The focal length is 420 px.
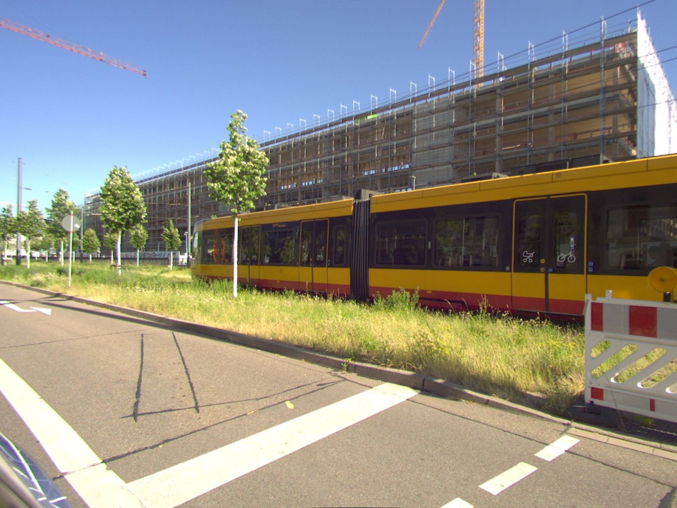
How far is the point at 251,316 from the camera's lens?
8766mm

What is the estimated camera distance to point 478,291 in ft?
31.9

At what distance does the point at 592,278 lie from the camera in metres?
7.94

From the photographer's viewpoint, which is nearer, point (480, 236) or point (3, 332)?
point (3, 332)

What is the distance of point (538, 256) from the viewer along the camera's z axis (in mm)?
8738

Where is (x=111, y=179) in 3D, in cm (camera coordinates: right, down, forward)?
(-1043, -332, 1993)

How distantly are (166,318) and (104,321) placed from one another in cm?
139

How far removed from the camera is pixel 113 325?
8640 millimetres

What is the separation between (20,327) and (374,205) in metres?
8.61

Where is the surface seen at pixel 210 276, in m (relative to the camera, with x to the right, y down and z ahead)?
(-5.87, 1.00, 19.82)

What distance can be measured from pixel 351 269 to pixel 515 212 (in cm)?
531

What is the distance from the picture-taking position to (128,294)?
39.8 feet

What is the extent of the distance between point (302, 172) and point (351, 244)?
2299 inches

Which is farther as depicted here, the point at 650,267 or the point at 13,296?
the point at 13,296

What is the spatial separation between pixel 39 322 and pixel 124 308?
6.14 feet

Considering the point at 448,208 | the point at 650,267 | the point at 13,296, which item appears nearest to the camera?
the point at 650,267

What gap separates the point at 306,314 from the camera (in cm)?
936

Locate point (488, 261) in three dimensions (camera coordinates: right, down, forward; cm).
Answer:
(355, 17, 984)

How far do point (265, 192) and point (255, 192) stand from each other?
33 centimetres

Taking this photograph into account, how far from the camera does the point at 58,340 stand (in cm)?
715

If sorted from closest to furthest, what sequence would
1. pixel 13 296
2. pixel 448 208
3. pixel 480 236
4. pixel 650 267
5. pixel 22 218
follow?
pixel 650 267
pixel 480 236
pixel 448 208
pixel 13 296
pixel 22 218

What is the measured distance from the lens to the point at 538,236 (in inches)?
342

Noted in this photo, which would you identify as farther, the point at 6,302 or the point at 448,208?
the point at 6,302
